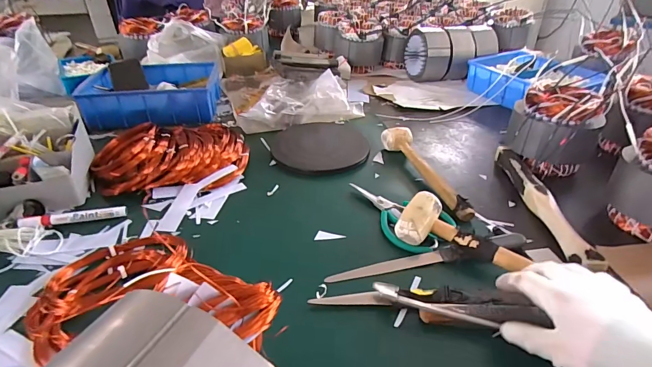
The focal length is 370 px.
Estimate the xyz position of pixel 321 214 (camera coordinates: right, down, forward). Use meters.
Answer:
(-0.007, 0.048, 0.588)

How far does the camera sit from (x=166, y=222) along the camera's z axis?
1.884 feet

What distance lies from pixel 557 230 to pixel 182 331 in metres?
0.525

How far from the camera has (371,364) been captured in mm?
370

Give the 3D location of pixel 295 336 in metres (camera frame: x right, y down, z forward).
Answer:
(-0.032, 0.161, 0.393)

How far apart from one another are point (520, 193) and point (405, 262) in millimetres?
277

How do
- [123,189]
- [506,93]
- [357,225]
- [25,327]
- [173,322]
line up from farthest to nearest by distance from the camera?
1. [506,93]
2. [123,189]
3. [357,225]
4. [25,327]
5. [173,322]

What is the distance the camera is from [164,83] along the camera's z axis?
92.2 cm

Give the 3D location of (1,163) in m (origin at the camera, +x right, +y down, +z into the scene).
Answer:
(-0.514, -0.032, 0.590)

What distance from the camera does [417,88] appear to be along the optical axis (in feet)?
3.686

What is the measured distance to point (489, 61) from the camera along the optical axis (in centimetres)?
113.0

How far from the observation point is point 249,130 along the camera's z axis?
0.816 meters

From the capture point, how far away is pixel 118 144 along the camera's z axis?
0.743m

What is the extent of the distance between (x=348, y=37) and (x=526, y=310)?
38.22 inches

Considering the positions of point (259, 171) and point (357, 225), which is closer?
point (357, 225)

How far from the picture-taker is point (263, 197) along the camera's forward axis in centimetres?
63.0

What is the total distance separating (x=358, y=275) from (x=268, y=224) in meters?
0.167

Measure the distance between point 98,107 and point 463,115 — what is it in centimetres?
86.3

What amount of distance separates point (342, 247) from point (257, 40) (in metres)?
0.912

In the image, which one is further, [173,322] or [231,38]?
[231,38]

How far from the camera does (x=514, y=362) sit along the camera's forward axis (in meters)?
0.365

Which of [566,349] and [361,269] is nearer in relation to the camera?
[566,349]

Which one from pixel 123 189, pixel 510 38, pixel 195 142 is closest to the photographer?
pixel 123 189
